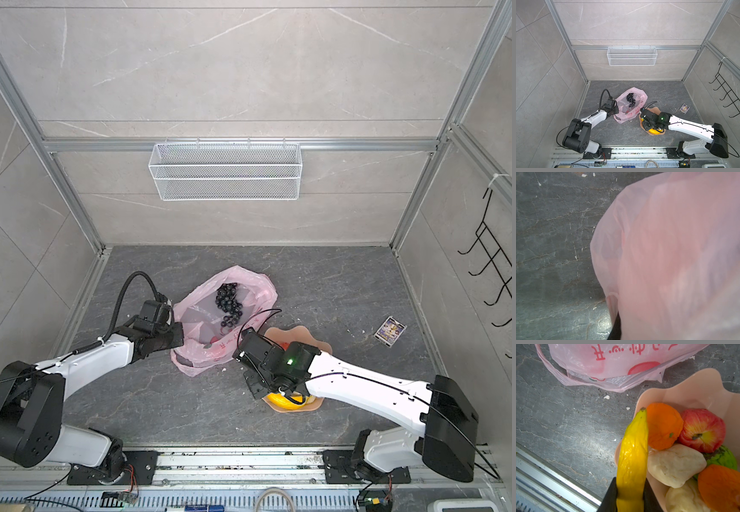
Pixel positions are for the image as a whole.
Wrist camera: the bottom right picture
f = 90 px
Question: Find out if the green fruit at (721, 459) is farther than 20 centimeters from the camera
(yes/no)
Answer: no

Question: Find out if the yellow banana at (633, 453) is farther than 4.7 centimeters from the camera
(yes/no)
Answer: yes

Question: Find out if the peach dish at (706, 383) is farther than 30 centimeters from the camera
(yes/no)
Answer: no

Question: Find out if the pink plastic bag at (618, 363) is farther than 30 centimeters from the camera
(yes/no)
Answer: no

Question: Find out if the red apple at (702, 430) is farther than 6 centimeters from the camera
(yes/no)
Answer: yes

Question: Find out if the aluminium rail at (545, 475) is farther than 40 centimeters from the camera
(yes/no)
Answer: no

